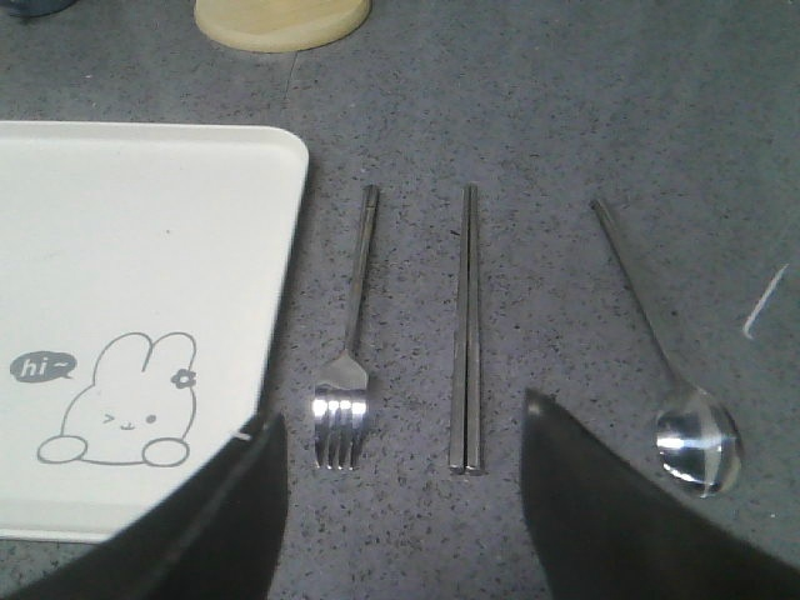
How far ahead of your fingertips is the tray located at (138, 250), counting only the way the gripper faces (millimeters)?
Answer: approximately 242 mm
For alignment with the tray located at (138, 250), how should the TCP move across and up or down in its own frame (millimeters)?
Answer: left: 153 mm, down: 35 mm
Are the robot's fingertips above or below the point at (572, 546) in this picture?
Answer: above
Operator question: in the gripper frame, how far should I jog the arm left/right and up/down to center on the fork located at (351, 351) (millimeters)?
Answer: left: 26 mm, down: 66 mm
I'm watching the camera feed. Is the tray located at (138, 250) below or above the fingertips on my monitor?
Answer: above
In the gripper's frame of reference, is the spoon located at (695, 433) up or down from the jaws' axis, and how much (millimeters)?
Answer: down: 88 mm
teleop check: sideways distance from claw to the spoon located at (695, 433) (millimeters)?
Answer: right: 130 mm
